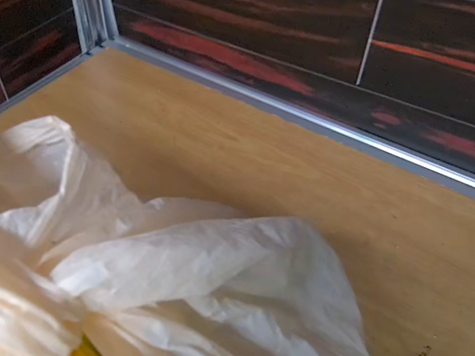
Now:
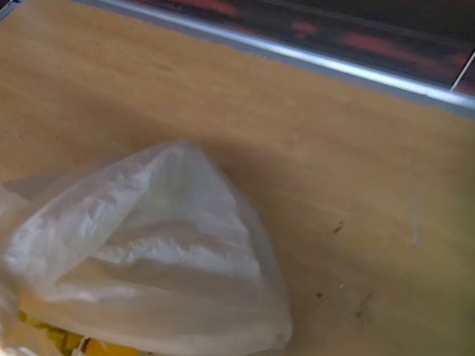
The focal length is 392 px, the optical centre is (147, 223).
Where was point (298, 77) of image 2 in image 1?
[377, 169]
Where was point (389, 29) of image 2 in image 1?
out of view
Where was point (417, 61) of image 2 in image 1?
out of view
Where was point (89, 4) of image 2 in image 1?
[159, 65]
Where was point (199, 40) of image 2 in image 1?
[269, 115]
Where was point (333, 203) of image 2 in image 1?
[417, 321]
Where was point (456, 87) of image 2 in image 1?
out of view
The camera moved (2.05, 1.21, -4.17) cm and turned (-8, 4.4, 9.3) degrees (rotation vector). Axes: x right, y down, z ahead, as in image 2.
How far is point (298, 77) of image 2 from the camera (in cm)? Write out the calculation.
Same point in image 1: (377, 169)
Lens distortion: small, but non-square pixels can throw off triangulation
Depth ≈ 48.1 cm
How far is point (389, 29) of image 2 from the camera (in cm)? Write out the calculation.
Same point in image 1: out of view, so can't triangulate
Depth ≈ 44.3 cm
